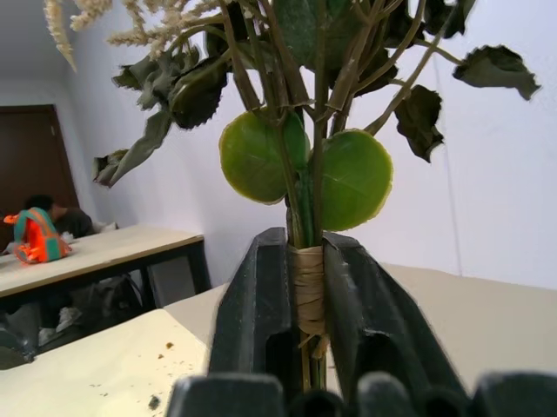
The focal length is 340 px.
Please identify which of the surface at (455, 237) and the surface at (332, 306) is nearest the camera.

The surface at (332, 306).

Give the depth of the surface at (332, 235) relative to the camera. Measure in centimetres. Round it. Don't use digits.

Nine centimetres.

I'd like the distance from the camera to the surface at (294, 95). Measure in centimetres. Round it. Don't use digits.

Nine centimetres.

